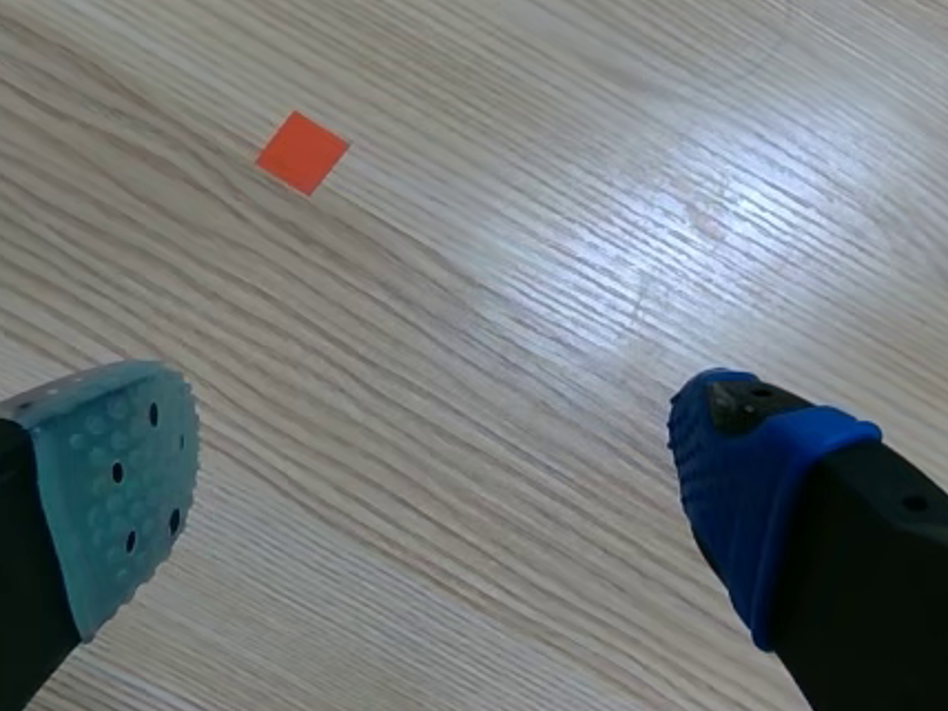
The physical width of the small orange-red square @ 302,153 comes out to 1.9 centimeters.
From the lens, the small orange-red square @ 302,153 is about 25.6 centimeters away.
